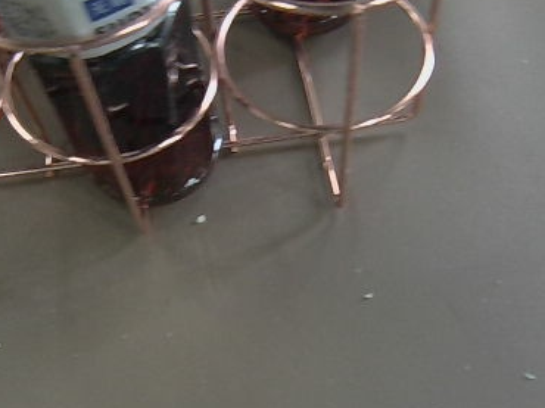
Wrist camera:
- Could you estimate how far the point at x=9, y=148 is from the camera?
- roughly 33.5 centimetres
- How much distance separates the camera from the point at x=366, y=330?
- roughly 28.1 centimetres
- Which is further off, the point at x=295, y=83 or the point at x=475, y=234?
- the point at x=295, y=83
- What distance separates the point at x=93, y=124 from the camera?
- roughly 25.7 centimetres
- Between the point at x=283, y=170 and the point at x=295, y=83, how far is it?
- roughly 5.4 centimetres
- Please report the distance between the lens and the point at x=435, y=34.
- roughly 36.9 centimetres
